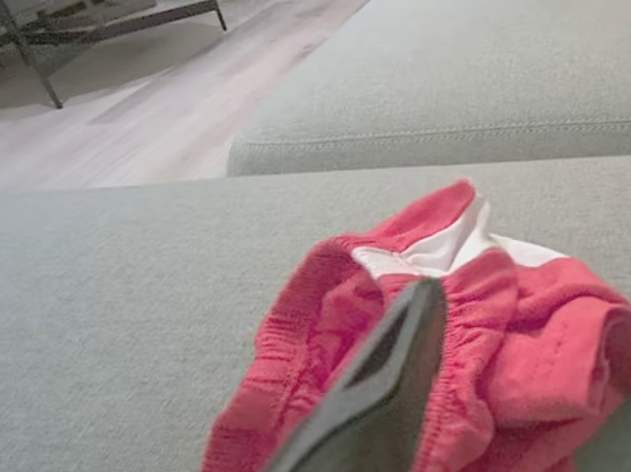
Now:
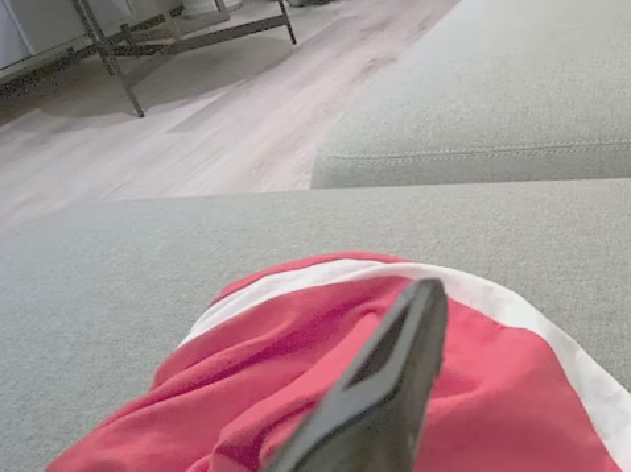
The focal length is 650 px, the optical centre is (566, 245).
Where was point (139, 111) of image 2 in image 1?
[56, 102]
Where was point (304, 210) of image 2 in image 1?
[208, 198]
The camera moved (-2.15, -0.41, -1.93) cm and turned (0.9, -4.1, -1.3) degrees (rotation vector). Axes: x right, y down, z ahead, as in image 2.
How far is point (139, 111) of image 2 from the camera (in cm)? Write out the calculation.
Match in image 1: (56, 102)
Lens distortion: too large to triangulate
Depth: about 201.8 cm
